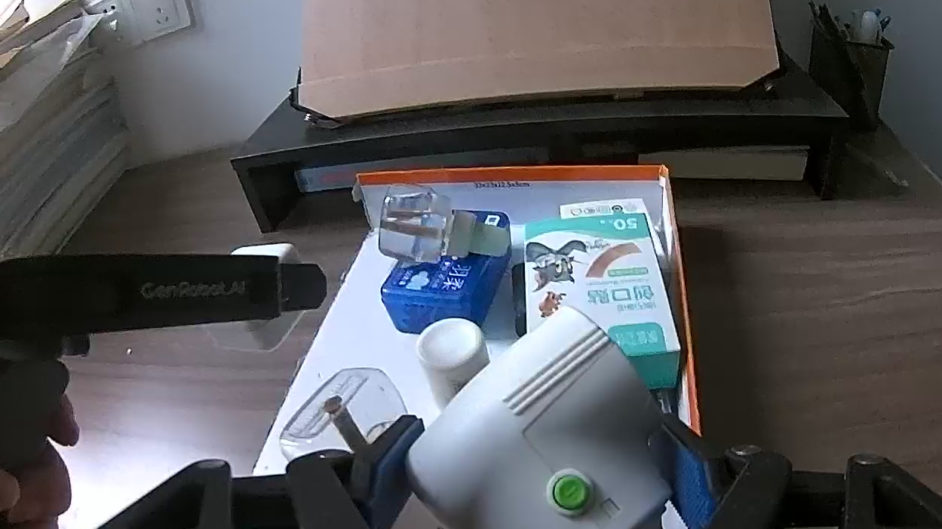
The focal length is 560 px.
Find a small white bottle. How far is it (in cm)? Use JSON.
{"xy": [452, 348], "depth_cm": 25.2}
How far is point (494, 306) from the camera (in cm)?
34.6
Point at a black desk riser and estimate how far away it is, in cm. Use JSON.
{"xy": [531, 132], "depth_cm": 38.9}
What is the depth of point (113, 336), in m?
0.370
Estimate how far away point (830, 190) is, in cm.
40.9
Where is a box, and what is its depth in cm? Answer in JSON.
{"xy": [685, 350], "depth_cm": 25.9}
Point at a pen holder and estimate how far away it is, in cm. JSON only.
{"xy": [852, 65], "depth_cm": 46.6}
